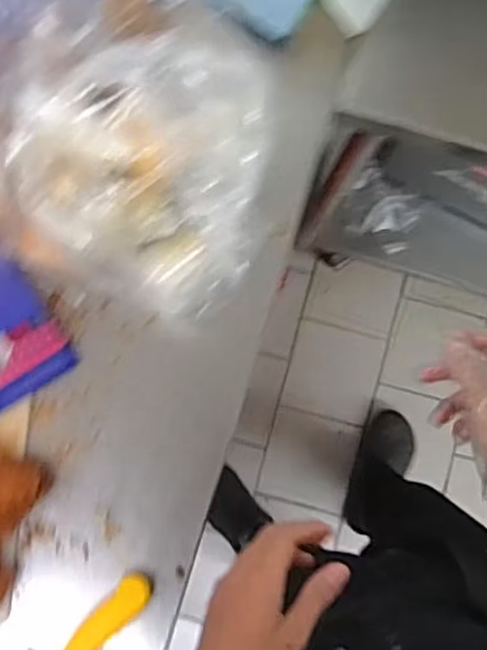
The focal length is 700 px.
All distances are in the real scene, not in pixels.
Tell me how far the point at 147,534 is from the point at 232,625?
26.3 cm

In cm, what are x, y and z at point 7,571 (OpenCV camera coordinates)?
(-23.9, 25.0, 67.5)

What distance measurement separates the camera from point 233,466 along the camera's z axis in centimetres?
153.0

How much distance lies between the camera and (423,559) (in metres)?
0.64

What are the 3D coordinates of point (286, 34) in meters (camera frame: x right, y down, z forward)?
(0.044, -0.301, 0.765)

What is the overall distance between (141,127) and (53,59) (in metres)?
0.09

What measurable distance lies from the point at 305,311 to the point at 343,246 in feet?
0.59

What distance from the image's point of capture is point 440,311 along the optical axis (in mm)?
1618

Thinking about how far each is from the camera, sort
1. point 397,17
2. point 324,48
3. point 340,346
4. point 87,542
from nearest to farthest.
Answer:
point 87,542 → point 324,48 → point 397,17 → point 340,346

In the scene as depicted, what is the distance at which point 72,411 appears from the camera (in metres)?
0.71

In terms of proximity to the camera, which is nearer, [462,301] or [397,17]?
[397,17]

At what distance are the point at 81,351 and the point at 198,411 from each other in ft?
0.45

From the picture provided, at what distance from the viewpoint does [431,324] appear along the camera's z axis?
1593mm

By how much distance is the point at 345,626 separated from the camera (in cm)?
56.7

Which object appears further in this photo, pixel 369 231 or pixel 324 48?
pixel 369 231

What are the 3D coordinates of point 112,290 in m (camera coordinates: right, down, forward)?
(-0.137, -0.034, 0.724)

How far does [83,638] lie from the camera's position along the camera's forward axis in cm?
67.0

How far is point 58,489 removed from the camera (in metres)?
0.70

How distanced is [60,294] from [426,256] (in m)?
1.05

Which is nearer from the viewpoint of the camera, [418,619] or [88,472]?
[418,619]

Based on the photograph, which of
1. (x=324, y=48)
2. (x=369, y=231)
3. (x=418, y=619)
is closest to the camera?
(x=418, y=619)

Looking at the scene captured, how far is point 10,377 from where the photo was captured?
2.264ft

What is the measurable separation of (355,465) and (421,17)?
967mm
